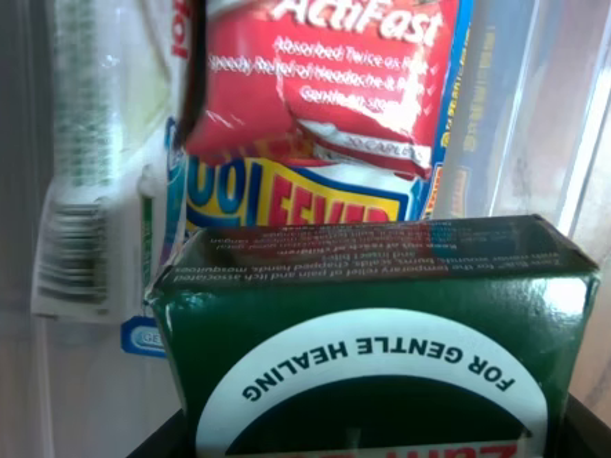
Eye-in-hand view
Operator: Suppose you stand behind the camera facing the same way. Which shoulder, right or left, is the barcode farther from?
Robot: right
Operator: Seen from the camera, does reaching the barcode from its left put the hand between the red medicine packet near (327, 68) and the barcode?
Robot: no
